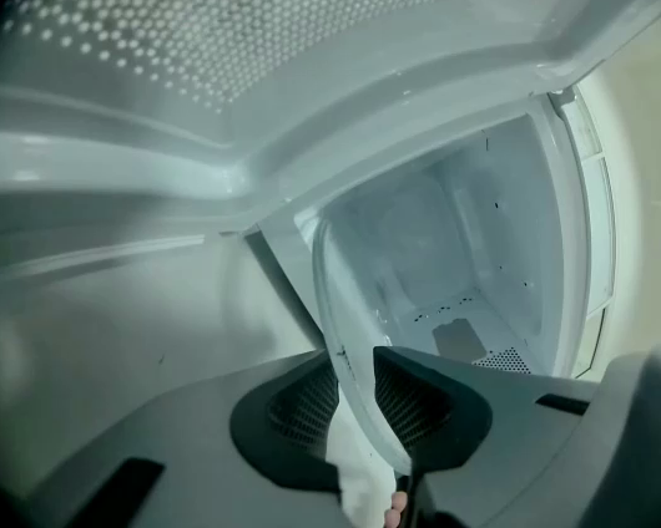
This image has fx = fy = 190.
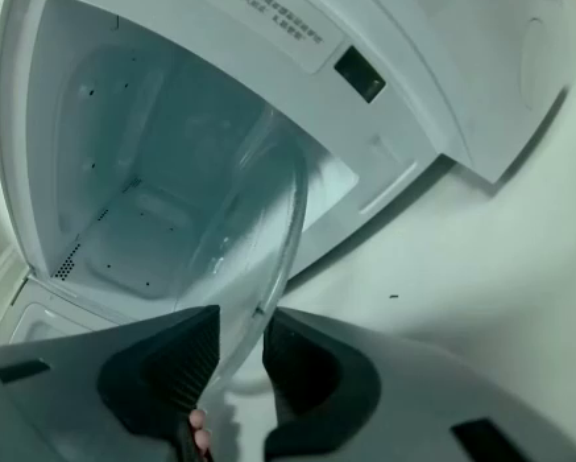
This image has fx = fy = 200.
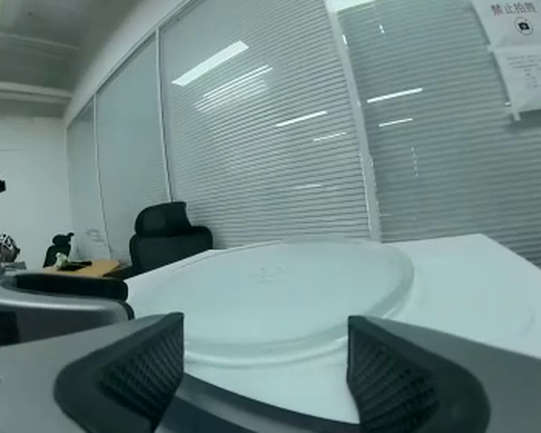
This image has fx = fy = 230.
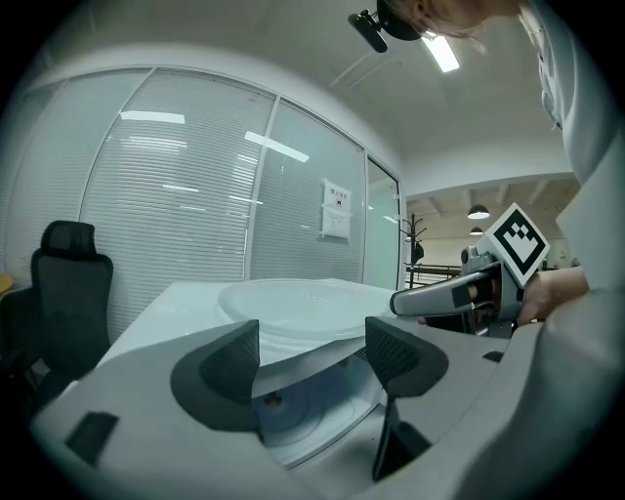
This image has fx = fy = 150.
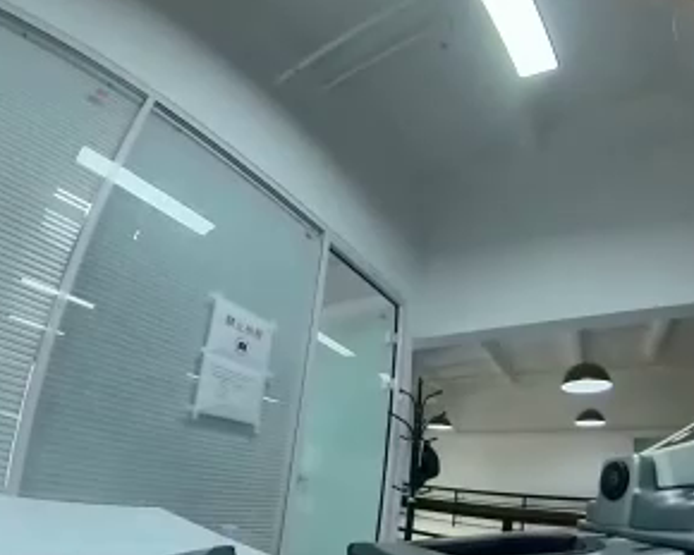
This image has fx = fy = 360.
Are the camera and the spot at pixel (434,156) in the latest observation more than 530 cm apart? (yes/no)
no
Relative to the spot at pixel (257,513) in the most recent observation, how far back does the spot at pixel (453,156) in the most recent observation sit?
174.8 cm
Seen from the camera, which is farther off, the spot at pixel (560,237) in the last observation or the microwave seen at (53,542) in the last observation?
the spot at pixel (560,237) in the last observation
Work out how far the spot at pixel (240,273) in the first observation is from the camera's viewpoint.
13.0 cm
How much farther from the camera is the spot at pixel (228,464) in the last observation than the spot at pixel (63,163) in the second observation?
101.9 cm
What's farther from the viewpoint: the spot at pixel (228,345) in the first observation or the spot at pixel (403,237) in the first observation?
the spot at pixel (403,237) in the first observation
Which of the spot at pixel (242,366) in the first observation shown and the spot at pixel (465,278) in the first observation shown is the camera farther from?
the spot at pixel (465,278) in the first observation shown
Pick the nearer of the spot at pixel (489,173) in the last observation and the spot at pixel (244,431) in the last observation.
the spot at pixel (244,431) in the last observation
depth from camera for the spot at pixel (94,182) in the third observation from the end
189.1 cm
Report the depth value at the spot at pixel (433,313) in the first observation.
35.0 cm
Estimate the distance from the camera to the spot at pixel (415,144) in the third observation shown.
67.7 cm
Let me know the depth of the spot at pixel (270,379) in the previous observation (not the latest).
8.4 cm
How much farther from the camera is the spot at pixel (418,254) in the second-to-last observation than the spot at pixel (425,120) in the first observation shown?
163.7 cm
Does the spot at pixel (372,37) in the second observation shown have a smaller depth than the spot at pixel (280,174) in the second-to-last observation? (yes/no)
yes
